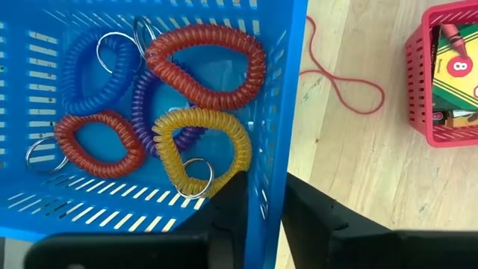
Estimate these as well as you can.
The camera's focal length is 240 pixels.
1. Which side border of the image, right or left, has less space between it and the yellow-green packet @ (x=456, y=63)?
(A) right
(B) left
A
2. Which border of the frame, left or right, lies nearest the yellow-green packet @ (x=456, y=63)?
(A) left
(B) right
B
